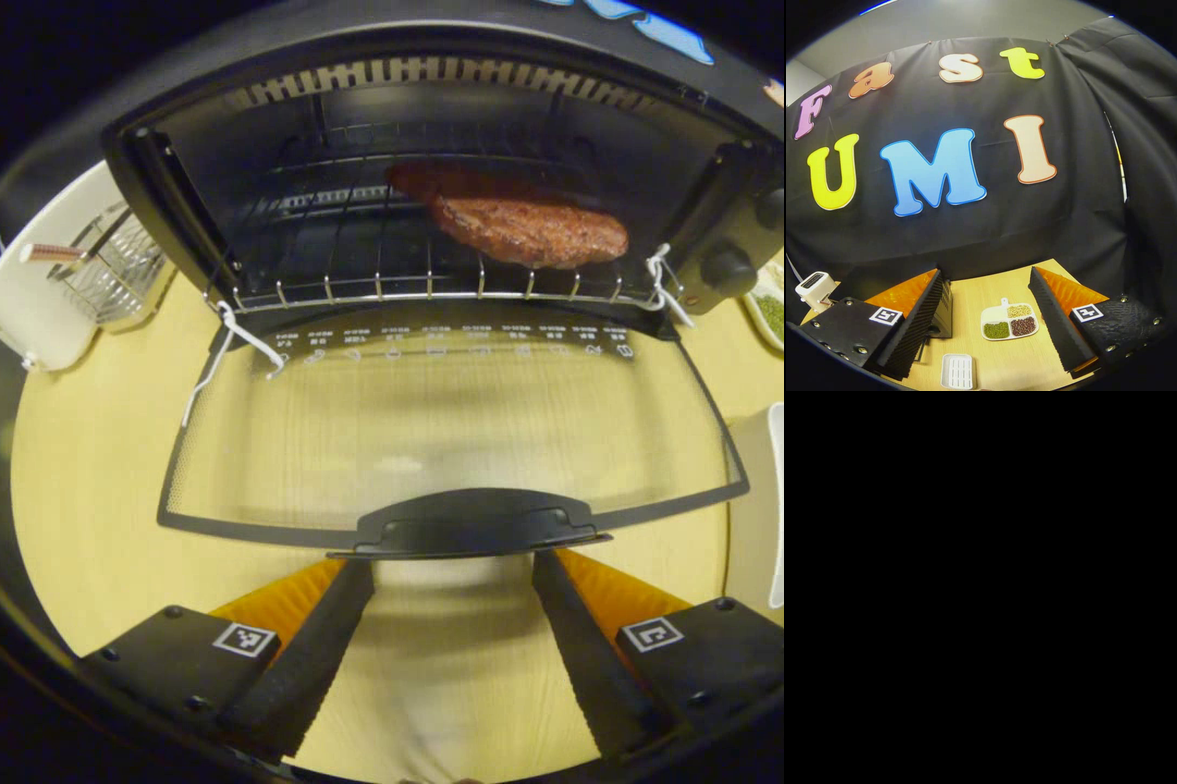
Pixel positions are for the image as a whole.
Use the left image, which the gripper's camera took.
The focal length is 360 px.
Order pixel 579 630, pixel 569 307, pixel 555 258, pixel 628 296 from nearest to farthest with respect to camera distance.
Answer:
pixel 579 630 → pixel 555 258 → pixel 628 296 → pixel 569 307

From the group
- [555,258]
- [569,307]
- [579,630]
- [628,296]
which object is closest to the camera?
[579,630]

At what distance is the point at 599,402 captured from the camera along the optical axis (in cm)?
16.9

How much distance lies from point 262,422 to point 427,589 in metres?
0.133

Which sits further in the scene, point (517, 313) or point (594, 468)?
point (517, 313)

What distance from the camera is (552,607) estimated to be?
0.099 metres

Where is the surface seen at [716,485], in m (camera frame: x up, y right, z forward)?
(-0.065, 0.194, 0.136)

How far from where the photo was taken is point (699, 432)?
0.498ft

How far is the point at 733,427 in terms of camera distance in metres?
0.142

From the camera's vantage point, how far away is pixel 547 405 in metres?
0.172

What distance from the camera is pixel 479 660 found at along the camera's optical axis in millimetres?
122

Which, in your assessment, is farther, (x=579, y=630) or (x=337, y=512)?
(x=337, y=512)

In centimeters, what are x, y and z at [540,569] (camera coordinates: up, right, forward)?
(-9.1, 6.3, 12.6)

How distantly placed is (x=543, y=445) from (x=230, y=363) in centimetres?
19.4

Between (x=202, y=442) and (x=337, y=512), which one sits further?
(x=202, y=442)

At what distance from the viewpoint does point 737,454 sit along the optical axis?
0.440 ft

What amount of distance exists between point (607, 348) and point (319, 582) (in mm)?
208

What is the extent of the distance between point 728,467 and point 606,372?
0.115 meters

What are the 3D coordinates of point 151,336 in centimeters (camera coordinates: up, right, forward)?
(5.1, -20.0, 23.2)

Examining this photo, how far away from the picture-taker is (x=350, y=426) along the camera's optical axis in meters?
0.181

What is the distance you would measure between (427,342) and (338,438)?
0.078 m

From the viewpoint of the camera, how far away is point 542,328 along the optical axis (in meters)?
0.191

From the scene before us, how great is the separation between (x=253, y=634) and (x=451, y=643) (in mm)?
112
